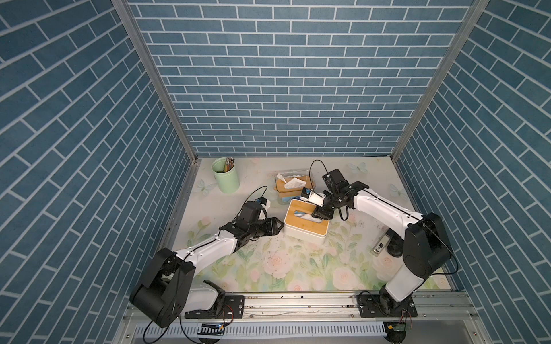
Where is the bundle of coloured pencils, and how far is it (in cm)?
(229, 162), 96.0 cm
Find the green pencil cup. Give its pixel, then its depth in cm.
(228, 181), 98.3 cm
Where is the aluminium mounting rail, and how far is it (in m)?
(448, 306), 0.772 m
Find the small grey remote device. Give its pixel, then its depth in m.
(378, 248), 0.860 m
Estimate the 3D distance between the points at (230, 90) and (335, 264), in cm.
87.6
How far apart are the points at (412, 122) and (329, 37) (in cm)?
60.5
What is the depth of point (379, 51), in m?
0.83
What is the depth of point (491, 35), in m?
0.69
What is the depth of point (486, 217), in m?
0.70
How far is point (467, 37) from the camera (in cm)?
77.3
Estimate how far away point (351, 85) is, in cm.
93.7
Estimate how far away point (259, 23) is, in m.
0.76
